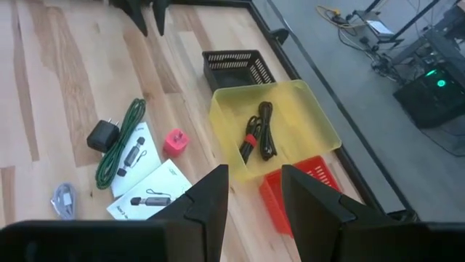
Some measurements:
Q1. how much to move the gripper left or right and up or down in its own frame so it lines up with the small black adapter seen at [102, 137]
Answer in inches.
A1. Left by 8.3 in; down by 3.1 in

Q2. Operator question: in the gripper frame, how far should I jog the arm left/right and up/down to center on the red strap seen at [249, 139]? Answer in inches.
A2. Right by 0.8 in; down by 4.9 in

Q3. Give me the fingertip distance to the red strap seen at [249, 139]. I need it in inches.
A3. 14.5 in

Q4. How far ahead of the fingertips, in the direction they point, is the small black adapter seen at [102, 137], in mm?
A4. 236 mm

